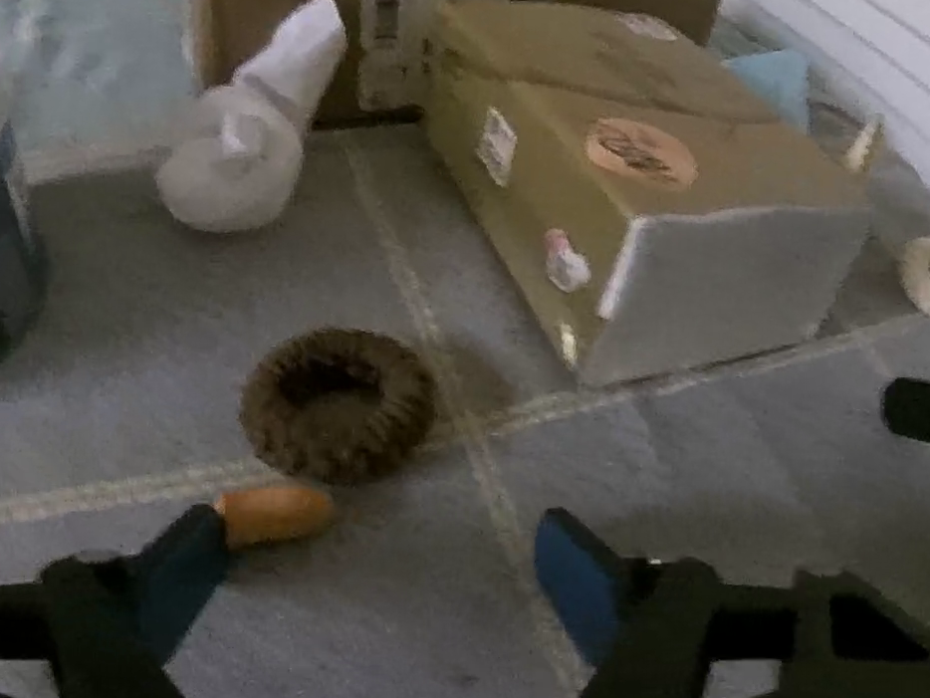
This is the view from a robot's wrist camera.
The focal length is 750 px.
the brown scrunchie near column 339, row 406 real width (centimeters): 4.6
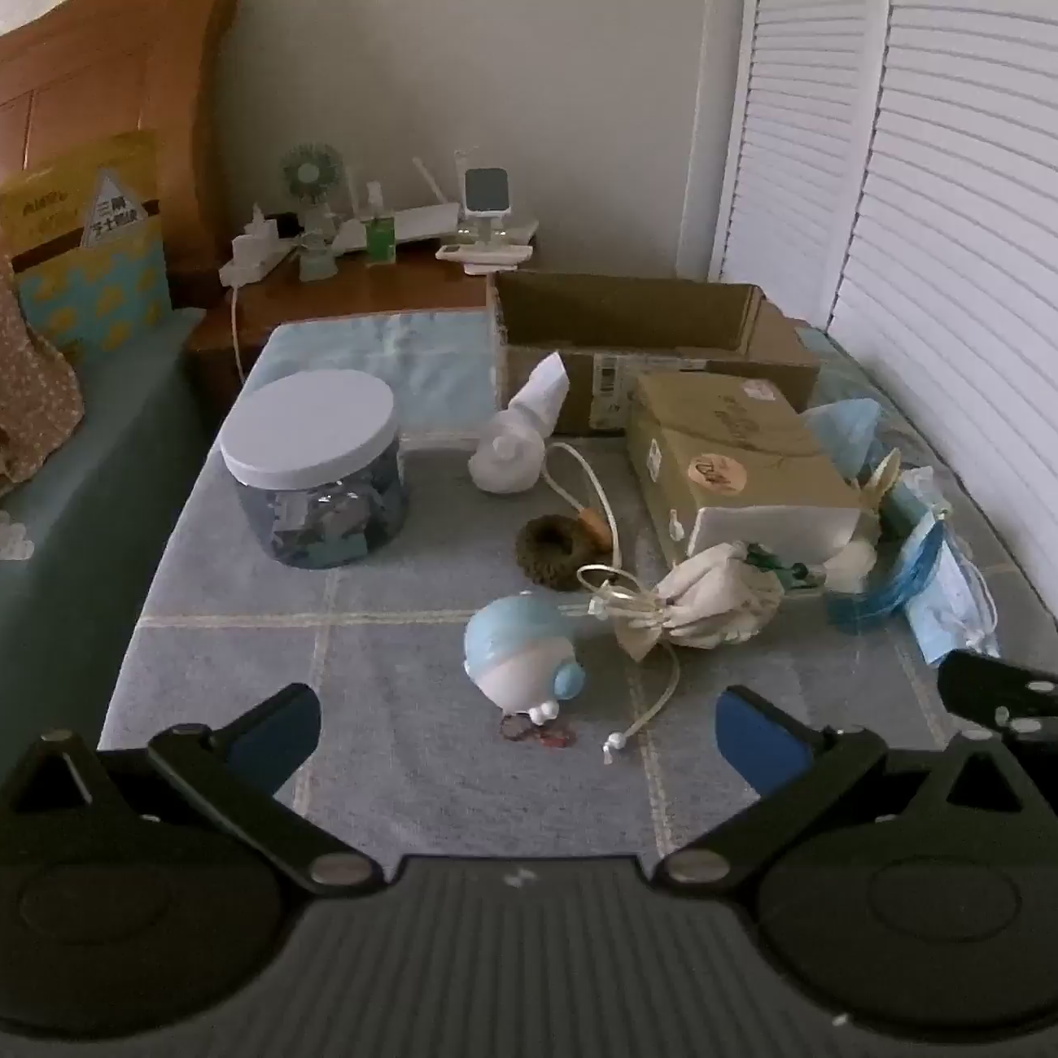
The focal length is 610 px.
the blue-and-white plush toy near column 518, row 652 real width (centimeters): 5.2
